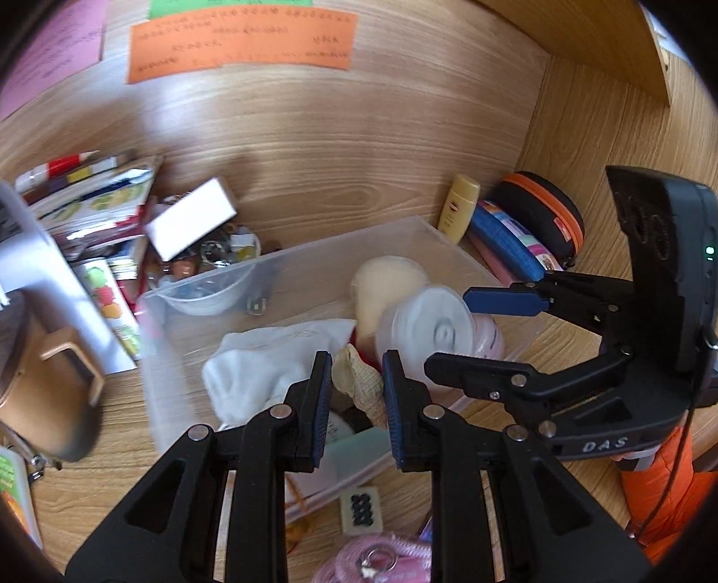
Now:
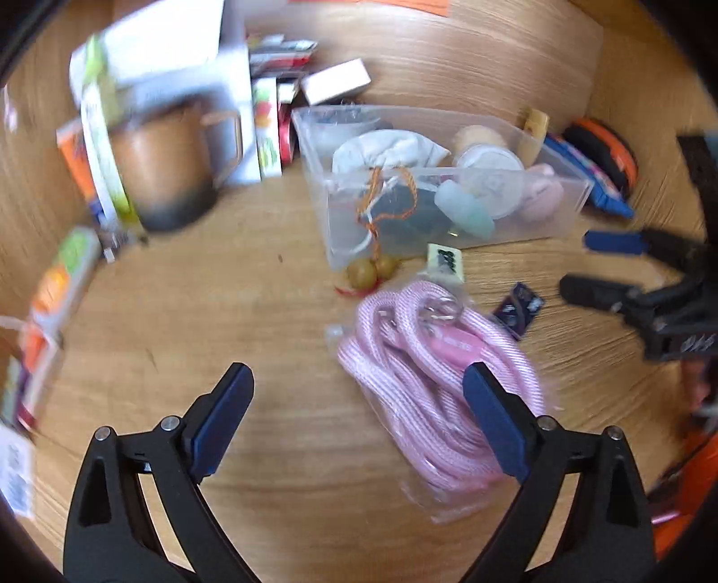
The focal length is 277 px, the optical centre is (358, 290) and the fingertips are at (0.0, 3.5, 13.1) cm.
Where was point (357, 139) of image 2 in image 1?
[227, 359]
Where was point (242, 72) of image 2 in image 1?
[59, 265]
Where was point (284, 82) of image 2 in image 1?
[119, 250]
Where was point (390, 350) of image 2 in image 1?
out of view
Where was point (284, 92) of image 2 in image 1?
[122, 268]
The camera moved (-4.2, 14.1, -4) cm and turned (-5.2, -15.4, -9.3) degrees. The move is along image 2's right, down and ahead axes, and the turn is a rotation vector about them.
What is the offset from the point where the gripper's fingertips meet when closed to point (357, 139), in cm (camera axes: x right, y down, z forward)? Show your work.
Same point in image 1: (227, 359)
Lens distortion: too large to triangulate
Depth by eye ≈ 20.0 cm
Right of the camera ≈ -0.1 cm
Down from the camera ≈ -12.3 cm
Offset = (right, down, depth) - fingertips = (-0.1, -12.3, 20.0) - (0.0, 3.5, 13.1) = (-0.1, -15.8, 6.9) cm
Between the fingers? no
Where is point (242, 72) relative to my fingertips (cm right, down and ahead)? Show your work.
Same point in image 1: (59, 265)
Lens distortion: too large to triangulate
Depth by eye ≈ 17.1 cm
Right of the camera ≈ -10.2 cm
Down from the camera ≈ -19.3 cm
Offset = (right, down, depth) - fingertips = (-10.2, -19.3, 17.1) - (0.0, 3.5, 13.1) = (-10.2, -22.8, 4.0) cm
Between the fingers? no
